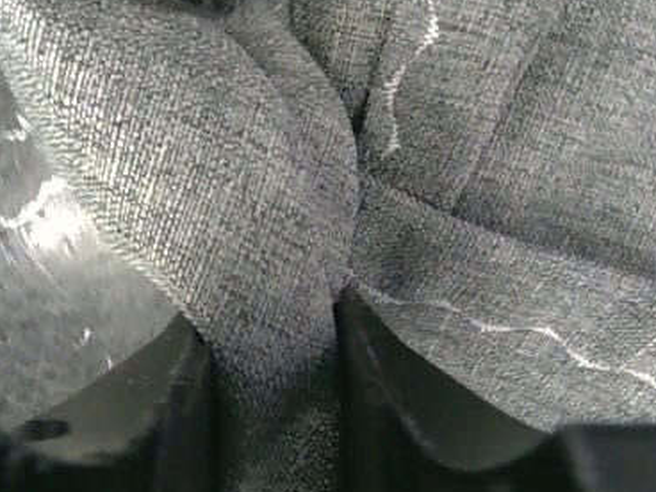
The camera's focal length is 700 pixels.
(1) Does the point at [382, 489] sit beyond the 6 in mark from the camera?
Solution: no
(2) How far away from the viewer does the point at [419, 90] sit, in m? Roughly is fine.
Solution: about 0.14 m
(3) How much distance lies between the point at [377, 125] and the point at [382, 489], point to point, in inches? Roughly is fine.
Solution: about 3 in
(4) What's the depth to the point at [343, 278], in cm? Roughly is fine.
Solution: about 13 cm
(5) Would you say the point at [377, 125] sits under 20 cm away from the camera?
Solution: yes
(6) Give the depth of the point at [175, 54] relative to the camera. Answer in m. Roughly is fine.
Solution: about 0.11 m
